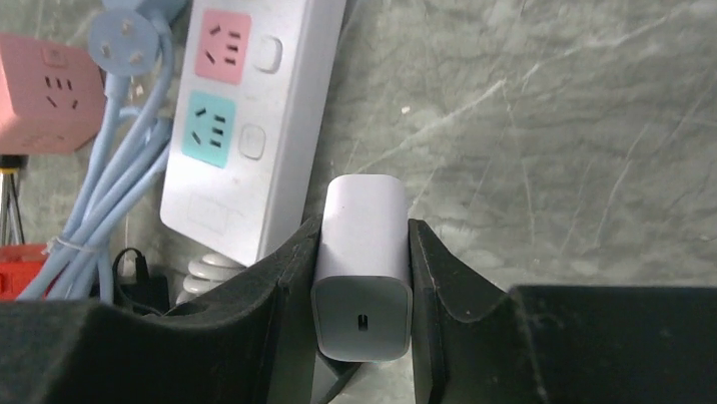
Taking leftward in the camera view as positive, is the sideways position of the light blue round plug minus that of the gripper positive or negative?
positive
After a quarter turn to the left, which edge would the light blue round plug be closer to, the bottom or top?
bottom
